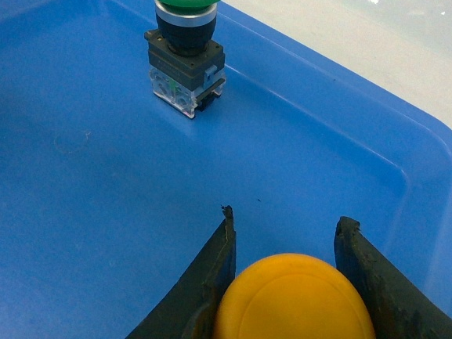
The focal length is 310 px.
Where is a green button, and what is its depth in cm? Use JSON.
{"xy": [184, 18], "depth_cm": 13.8}
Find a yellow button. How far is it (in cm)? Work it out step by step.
Location: (294, 301)
Edge pixels: (225, 296), (359, 296)
Apparent size = 359 - 225 = 134 px
Real size ≈ 3.2 cm
Distance from the camera = focal length * real size / apparent size = 310 * 3.2 / 134 = 7.4 cm
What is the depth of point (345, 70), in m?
0.194
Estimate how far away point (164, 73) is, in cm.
17.3
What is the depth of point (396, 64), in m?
0.266
